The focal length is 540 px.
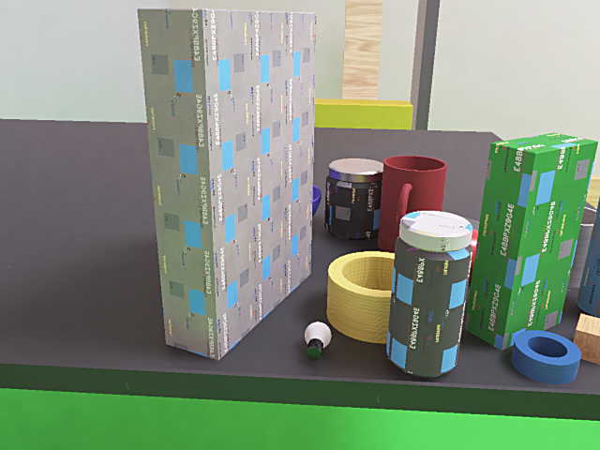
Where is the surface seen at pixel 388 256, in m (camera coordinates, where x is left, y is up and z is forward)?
(-0.093, -0.033, 0.568)

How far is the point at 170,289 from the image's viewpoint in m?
0.469

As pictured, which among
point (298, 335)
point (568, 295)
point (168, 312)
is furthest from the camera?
point (568, 295)

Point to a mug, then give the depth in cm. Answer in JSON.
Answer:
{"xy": [410, 191], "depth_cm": 65.4}

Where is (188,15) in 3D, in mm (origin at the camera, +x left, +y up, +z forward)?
(77, 145, 376)

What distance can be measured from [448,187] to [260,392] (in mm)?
625

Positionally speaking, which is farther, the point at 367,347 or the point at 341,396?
the point at 367,347

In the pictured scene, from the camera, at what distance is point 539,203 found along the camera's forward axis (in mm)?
452

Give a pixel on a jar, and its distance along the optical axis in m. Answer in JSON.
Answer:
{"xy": [353, 199], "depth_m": 0.706}

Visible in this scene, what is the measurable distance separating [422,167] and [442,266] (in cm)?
32.6

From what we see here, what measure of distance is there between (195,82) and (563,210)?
331 millimetres

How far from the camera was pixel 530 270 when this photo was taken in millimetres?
476

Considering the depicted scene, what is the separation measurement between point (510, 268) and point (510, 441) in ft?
4.112

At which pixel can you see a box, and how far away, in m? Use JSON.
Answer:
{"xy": [528, 234], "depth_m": 0.457}

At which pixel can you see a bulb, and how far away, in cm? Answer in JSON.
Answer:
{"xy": [317, 339], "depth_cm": 47.3}

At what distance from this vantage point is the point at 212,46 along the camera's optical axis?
38.7cm

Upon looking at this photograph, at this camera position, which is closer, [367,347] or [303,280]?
[367,347]

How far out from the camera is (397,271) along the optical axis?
0.436m

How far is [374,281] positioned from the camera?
577 millimetres

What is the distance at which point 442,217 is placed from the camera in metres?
0.441

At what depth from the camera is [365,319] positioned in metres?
0.496
